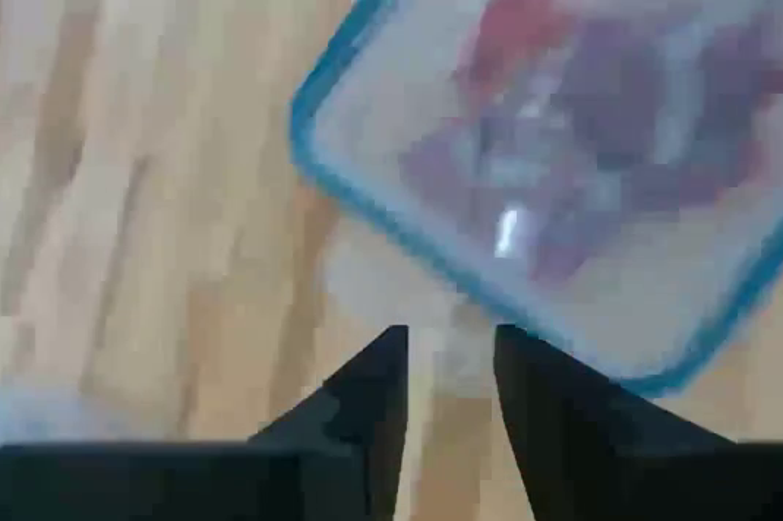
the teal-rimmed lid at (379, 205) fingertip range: 6.2 inches.
